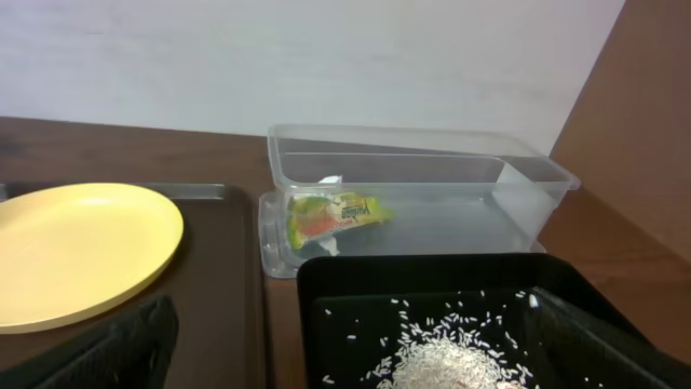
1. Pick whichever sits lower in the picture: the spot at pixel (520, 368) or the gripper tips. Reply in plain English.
In the picture, the spot at pixel (520, 368) appears lower than the gripper tips.
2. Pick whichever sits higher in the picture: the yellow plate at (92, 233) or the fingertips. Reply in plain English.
The yellow plate at (92, 233) is higher in the picture.
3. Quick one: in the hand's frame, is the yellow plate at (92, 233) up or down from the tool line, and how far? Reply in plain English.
It's 4.1 inches down.
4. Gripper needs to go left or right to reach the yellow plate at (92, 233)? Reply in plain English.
Easy: left.
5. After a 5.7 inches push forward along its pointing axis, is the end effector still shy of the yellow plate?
Yes
